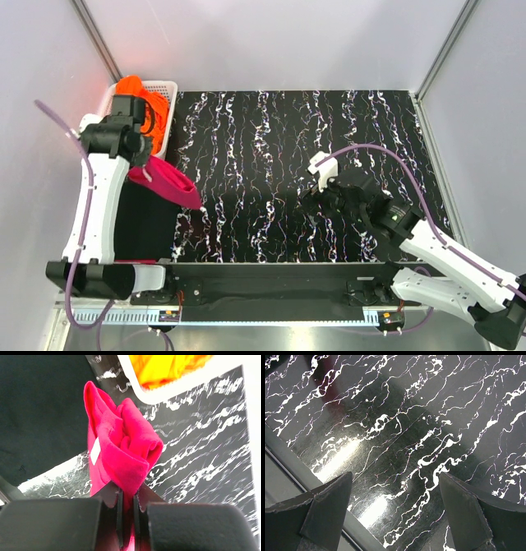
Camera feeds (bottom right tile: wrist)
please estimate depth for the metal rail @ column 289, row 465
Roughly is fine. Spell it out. Thirty-four centimetres
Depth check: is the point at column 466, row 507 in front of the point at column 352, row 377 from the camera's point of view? Yes
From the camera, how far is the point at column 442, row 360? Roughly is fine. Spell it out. Thirty-eight centimetres
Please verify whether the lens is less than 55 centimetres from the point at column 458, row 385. Yes
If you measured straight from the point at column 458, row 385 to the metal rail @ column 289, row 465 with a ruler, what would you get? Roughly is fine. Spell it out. Forty-two centimetres
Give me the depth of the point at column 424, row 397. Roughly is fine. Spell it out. Thirty-seven centimetres
